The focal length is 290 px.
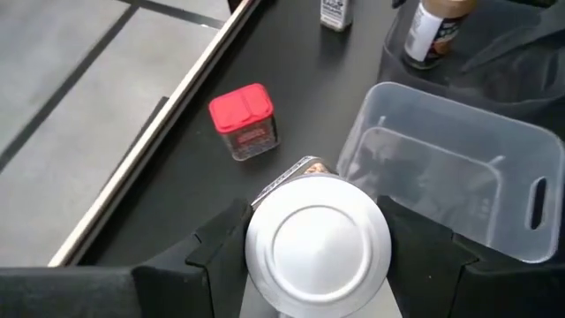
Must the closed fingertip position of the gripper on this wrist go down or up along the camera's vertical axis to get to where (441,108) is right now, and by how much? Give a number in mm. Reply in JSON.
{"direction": "up", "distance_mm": 79}

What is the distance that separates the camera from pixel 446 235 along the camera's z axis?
0.071 metres

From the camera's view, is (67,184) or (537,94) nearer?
(537,94)

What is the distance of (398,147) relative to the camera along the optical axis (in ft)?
1.226

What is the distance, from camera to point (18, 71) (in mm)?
1641

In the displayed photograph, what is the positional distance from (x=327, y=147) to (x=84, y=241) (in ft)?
1.059

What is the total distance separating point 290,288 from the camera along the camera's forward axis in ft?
0.271

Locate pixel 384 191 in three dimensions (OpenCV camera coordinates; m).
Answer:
(0.123, 0.036, 0.352)

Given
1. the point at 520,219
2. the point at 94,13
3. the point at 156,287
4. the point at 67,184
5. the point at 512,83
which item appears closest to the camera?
the point at 156,287

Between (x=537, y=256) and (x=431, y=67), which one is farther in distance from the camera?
(x=431, y=67)

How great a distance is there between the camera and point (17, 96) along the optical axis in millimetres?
1566

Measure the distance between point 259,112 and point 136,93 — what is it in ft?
4.735

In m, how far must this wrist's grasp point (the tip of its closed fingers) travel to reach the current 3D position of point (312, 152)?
0.275

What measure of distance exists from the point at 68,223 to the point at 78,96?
0.707 m

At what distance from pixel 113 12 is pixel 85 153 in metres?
0.980

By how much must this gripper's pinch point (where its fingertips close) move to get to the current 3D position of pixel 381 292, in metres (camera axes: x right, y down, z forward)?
(0.094, 0.122, 0.197)

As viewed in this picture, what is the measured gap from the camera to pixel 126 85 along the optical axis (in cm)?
152.9

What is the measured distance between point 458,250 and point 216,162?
34.8 centimetres

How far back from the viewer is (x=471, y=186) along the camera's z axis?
1.135 feet

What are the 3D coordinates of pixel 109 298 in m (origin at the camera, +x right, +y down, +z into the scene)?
(-0.022, 0.017, 0.036)

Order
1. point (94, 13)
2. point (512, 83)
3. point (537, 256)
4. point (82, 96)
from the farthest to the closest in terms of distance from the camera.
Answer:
point (94, 13) > point (82, 96) > point (512, 83) > point (537, 256)

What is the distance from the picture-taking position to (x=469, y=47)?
413 millimetres

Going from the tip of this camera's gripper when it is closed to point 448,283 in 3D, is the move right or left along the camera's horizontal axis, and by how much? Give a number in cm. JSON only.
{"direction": "right", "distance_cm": 2.5}

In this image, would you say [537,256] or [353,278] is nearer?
[353,278]

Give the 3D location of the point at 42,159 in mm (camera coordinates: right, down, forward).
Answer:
(-1193, -11, 1390)

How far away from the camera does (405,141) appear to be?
376 mm

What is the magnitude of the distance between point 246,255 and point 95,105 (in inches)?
68.82
